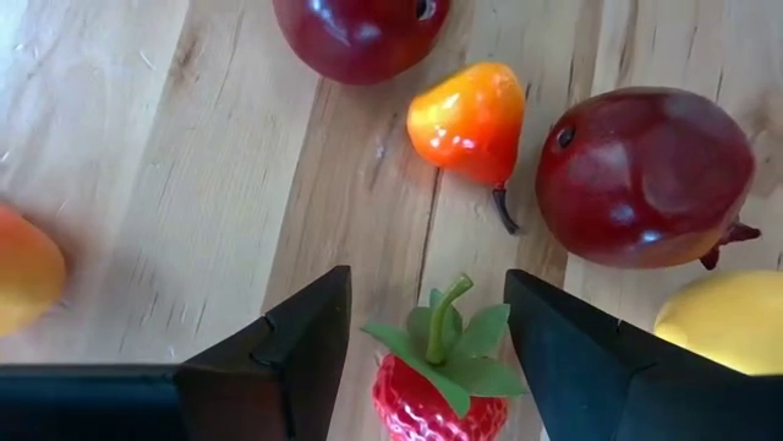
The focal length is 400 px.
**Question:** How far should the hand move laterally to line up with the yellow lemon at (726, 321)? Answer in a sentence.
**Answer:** I need to move sideways to line up with the yellow lemon at (726, 321), and the move is 6.8cm to the right.

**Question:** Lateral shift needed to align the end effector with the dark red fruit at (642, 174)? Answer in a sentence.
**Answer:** The left-right offset of the dark red fruit at (642, 174) with respect to the end effector is 4.4cm to the right.

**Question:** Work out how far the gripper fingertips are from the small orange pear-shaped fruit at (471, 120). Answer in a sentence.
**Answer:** The gap between the jaw tips and the small orange pear-shaped fruit at (471, 120) is about 4.7cm.

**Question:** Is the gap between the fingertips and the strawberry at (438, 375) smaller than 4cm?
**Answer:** yes

